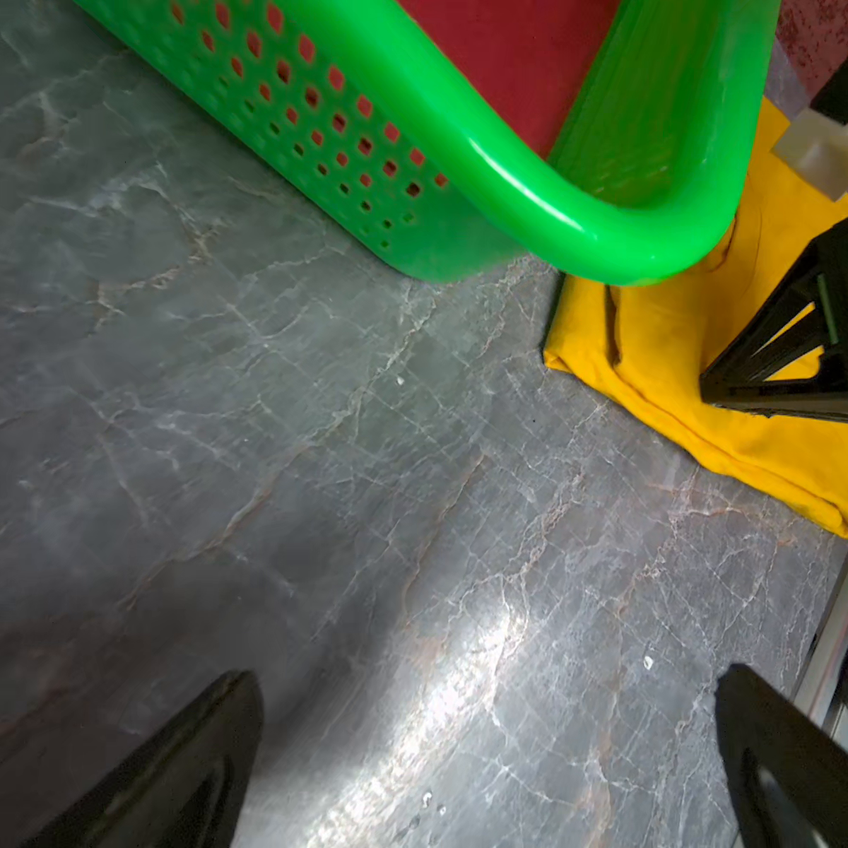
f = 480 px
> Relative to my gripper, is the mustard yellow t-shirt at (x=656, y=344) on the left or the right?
right
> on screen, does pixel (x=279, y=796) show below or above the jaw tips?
below
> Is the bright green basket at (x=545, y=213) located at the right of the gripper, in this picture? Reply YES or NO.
YES
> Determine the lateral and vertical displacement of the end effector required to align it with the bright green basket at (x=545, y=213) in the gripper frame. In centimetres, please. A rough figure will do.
1 to the right, 8 up
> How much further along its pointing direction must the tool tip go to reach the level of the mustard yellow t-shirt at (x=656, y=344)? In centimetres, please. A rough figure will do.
16
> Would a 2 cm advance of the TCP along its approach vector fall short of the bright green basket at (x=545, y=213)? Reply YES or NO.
YES
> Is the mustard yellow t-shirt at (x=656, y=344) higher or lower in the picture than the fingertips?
higher
